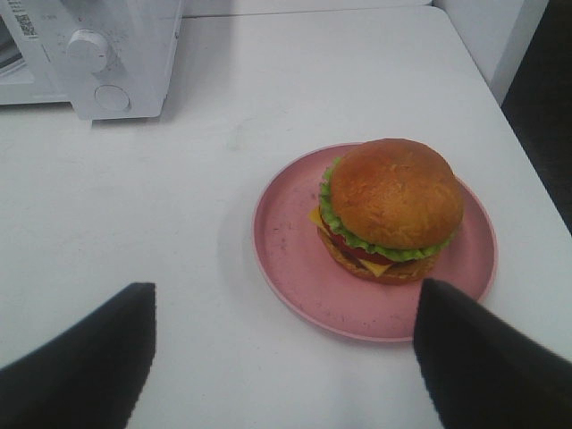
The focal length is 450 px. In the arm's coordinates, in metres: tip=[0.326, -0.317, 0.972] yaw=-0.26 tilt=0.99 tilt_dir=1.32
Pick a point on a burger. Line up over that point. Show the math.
Burger: at (389, 208)
Going straight down, the gripper lands: below the image
Gap right in the image ≈ 0.077 m
Gap up in the image ≈ 0.136 m
Image right, in the arm's axes = (cos(yaw), sin(yaw)) = (cos(-0.26), sin(-0.26)) = (0.966, -0.257)
Image up, in the arm's axes = (-sin(yaw), cos(yaw)) = (0.257, 0.966)
Move = gap right × image right + gap up × image up = 0.077 × (0.966, -0.257) + 0.136 × (0.257, 0.966) = (0.109, 0.112) m
Goal = tip + move = (0.326, -0.317) + (0.109, 0.112) = (0.435, -0.205) m
Length of the move = √(0.109² + 0.112²) = 0.156 m
Lined up already (within 0.02 m)? 0.156 ≥ 0.02, so no
